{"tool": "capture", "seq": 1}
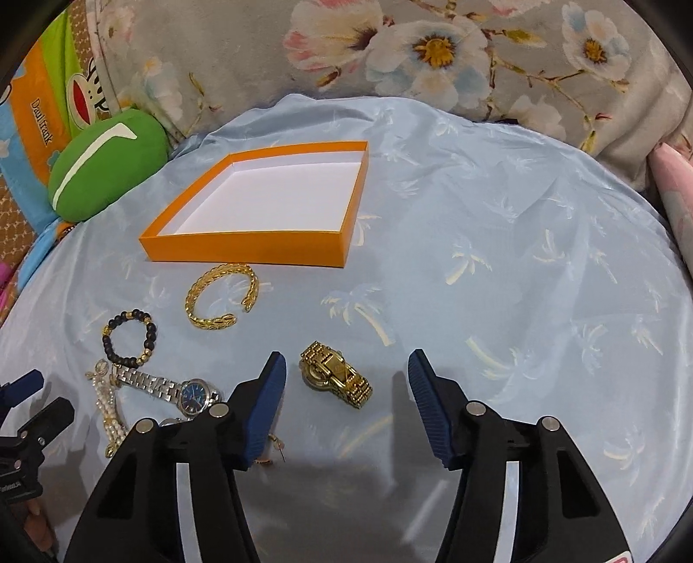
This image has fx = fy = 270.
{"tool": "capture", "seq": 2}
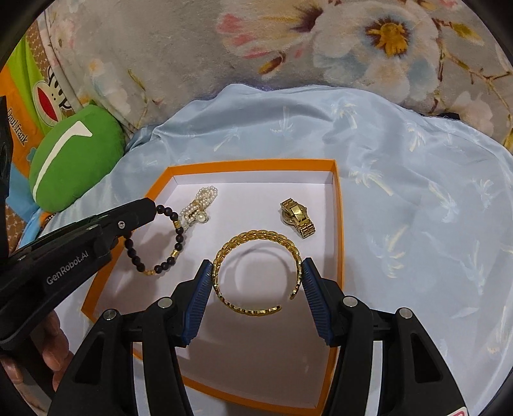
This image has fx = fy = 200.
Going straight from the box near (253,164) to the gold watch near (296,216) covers 8 centimeters.
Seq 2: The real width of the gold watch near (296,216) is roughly 2 centimeters.
